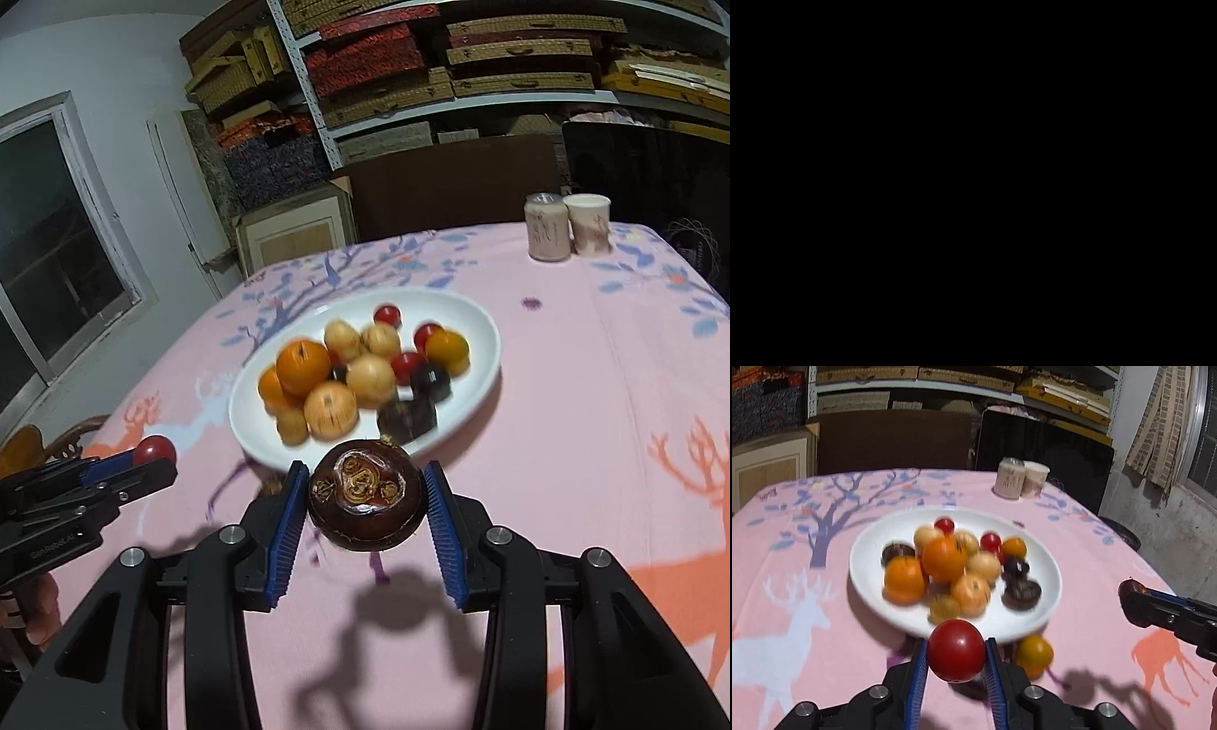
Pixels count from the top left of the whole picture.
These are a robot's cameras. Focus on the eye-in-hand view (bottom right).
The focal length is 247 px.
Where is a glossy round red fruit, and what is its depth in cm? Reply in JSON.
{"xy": [957, 651], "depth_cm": 10.7}
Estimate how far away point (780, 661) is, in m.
0.185
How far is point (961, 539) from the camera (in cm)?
30.5
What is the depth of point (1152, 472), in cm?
100.5
